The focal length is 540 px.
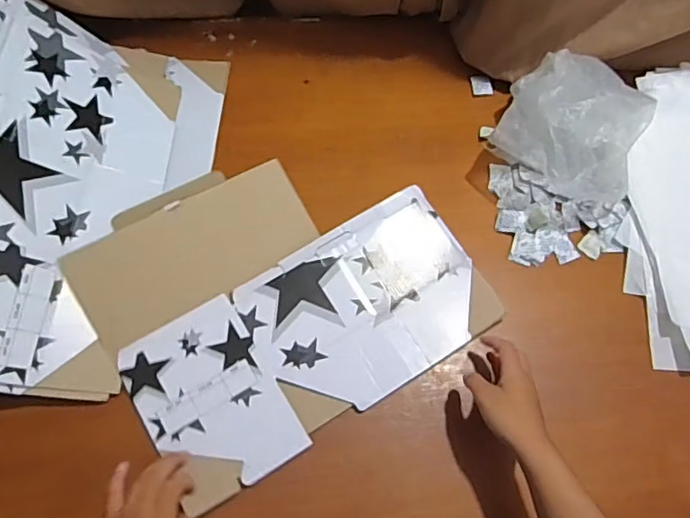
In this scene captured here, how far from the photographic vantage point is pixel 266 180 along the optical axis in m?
0.68

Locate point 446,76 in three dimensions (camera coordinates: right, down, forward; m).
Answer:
(0.152, -0.272, 0.803)

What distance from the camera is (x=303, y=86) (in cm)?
78.5

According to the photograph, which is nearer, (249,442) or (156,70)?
(249,442)

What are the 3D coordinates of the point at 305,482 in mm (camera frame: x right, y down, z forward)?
(-41, 237, 568)

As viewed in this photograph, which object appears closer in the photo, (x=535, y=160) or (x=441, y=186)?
(x=535, y=160)

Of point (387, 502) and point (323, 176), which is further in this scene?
point (323, 176)

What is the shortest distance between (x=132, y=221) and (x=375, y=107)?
0.36 metres

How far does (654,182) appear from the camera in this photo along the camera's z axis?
2.237 feet

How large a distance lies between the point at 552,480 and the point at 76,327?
51.9 cm

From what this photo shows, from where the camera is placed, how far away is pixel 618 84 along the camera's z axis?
64.3 centimetres

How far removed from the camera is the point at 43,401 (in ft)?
1.98

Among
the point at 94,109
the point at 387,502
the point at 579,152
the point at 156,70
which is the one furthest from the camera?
the point at 156,70

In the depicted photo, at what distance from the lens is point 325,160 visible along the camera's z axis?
0.74m

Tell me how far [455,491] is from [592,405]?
19.5cm

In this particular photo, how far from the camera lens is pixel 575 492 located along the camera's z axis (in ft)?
1.47

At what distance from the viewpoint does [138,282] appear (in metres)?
0.64

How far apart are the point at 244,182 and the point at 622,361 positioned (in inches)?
20.25

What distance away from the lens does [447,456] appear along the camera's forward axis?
23.06 inches

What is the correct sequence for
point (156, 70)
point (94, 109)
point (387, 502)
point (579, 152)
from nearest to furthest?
point (387, 502), point (579, 152), point (94, 109), point (156, 70)

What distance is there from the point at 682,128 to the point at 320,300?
53.4 cm

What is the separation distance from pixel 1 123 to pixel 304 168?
344mm

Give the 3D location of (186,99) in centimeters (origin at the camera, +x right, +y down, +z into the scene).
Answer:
(-21.7, -22.0, 76.0)
